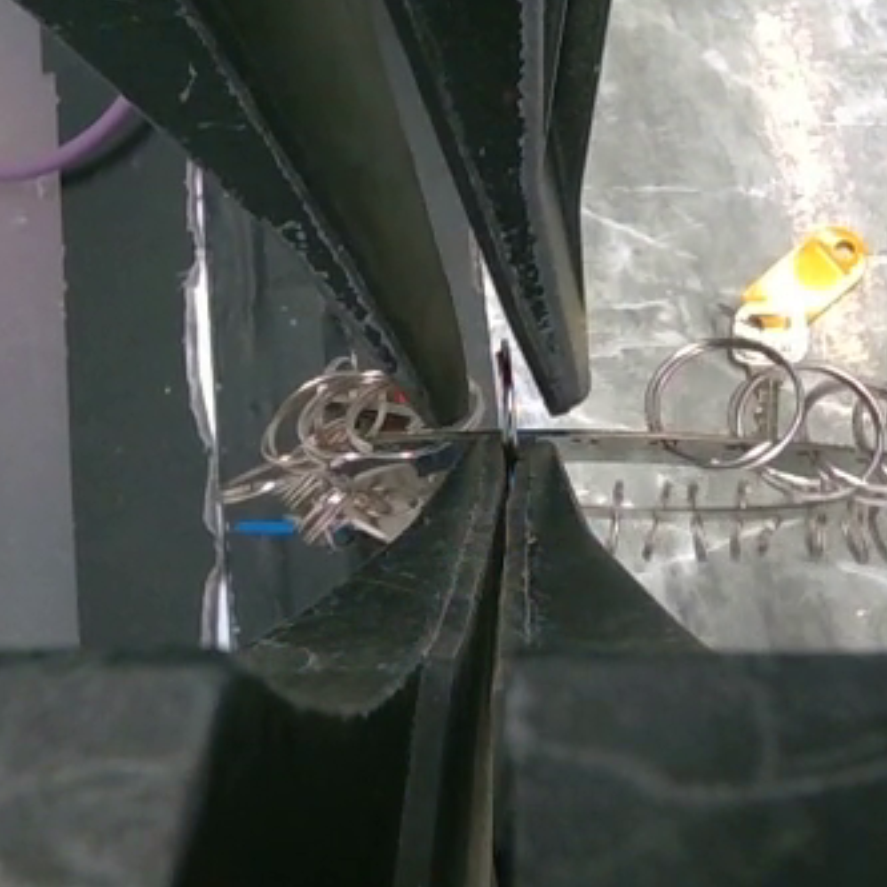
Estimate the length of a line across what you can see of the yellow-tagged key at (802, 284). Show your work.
Real size ≈ 4.7 cm
Edge pixels: (762, 340), (844, 227)
Size in the image = sqrt((844 - 762)^2 + (340 - 227)^2) = 140 px
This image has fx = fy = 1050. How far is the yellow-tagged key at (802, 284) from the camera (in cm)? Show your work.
Depth = focal length * real size / size in the image = 1050 * 4.7 / 140 = 35.2 cm
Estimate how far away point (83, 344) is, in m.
0.383
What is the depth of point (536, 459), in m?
0.134
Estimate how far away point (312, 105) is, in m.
0.117
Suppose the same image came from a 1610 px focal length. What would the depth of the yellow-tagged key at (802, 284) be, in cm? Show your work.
Depth = focal length * real size / size in the image = 1610 * 4.7 / 140 = 54.0 cm
